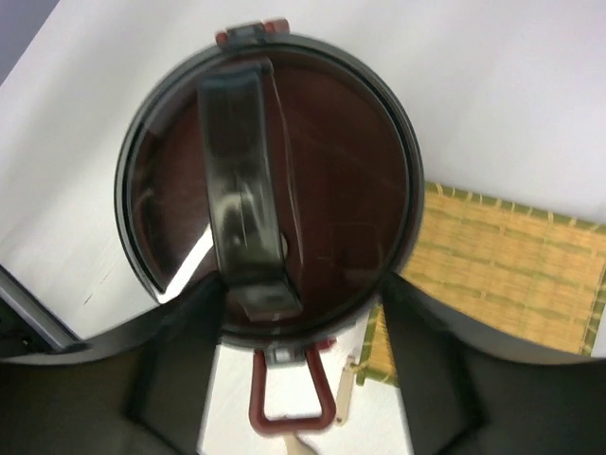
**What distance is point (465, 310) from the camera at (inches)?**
Its depth is about 14.8 in.

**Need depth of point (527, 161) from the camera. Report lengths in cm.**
37.9 cm, roughly.

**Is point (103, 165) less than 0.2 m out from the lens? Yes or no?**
No

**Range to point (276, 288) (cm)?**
It's 13.1 cm away.

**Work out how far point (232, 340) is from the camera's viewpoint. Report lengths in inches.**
It's about 6.3 in away.

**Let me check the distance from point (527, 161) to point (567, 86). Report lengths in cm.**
Approximately 8.7 cm.

